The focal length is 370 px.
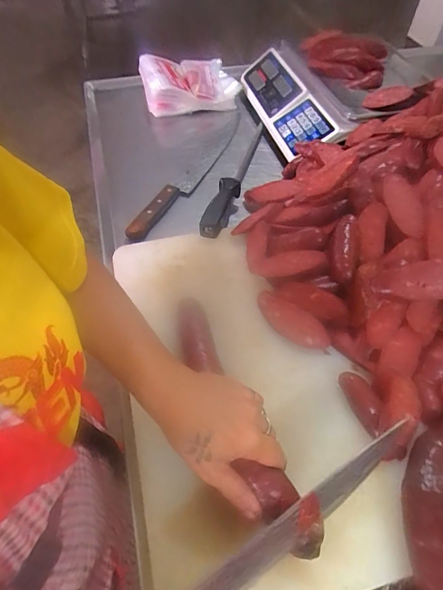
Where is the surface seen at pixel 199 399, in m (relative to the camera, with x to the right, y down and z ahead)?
(-0.018, 0.088, 0.309)

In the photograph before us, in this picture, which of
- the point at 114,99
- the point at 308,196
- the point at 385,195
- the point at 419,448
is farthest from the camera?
the point at 114,99

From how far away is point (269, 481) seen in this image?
309 millimetres

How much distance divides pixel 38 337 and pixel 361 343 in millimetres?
339

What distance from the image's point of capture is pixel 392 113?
61.6 cm

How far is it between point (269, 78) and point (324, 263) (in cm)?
50.0

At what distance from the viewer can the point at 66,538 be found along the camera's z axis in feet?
0.946

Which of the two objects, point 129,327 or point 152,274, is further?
point 152,274

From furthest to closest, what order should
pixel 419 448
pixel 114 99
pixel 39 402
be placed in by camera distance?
pixel 114 99 > pixel 419 448 > pixel 39 402

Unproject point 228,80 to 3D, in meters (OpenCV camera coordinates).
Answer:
(0.015, -0.467, 0.800)

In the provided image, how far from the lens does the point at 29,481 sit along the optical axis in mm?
214

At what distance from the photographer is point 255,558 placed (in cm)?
28.7

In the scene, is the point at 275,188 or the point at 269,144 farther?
the point at 269,144

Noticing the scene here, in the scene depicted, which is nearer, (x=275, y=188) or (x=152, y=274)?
(x=152, y=274)

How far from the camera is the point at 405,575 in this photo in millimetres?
311

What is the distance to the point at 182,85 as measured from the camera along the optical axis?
757 millimetres

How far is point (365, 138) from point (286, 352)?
39.9 cm

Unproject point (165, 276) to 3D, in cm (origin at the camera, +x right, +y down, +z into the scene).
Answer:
(-7.5, -2.5, 49.7)

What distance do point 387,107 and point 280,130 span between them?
0.185 metres

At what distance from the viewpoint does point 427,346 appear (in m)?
0.404

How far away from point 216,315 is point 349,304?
15.9 cm

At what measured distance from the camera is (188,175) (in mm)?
654

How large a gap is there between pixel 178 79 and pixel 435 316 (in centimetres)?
66.5
